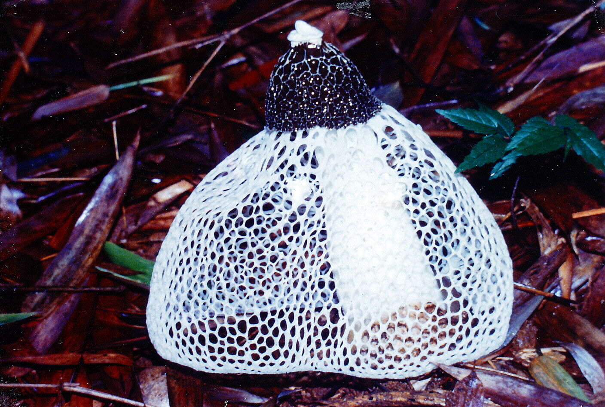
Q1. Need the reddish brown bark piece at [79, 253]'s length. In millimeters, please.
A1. 110

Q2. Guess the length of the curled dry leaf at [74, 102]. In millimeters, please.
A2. 43

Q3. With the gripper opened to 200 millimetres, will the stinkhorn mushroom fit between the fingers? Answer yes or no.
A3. Yes

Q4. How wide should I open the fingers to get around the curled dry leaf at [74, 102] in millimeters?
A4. 8

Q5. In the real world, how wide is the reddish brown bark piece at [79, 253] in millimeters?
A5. 15

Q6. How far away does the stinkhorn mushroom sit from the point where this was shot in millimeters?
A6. 196

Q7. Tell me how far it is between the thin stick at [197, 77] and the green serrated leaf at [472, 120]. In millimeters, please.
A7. 147

